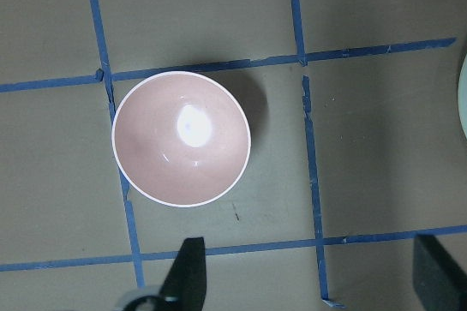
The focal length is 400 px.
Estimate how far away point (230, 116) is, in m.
0.472
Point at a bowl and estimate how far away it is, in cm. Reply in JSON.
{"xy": [182, 138], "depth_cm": 48.8}
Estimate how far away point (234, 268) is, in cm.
51.9
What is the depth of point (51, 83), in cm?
48.7
